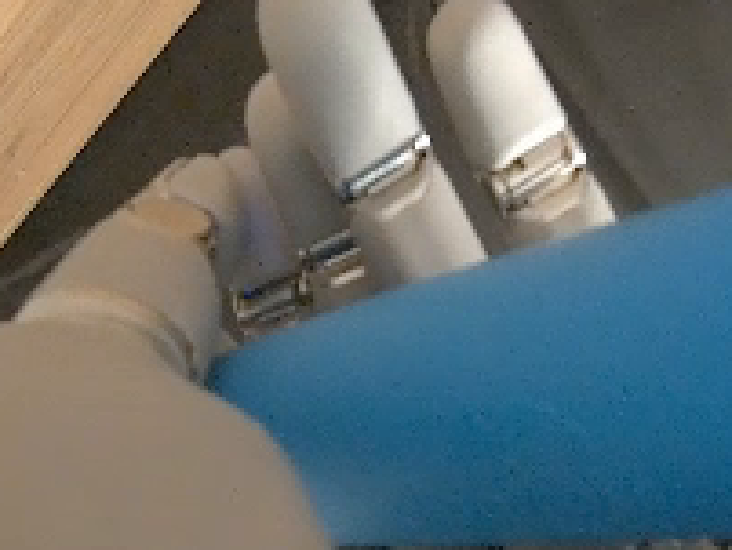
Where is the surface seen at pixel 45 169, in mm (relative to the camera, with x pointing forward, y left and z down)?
(545, 211, -60)

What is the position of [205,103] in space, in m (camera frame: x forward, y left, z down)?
(0.547, 0.105, -0.098)

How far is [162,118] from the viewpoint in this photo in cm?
55.7

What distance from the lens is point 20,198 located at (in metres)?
0.554

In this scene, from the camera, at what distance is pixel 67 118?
0.511 m

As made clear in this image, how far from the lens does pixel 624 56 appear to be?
0.477m

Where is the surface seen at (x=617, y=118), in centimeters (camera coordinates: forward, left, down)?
(48.5, -14.4, -7.9)

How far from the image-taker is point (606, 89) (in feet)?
1.583

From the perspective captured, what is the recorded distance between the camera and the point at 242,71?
21.06 inches

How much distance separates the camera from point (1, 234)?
0.578m

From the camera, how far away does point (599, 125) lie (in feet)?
1.597

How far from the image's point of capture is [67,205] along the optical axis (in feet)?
1.943
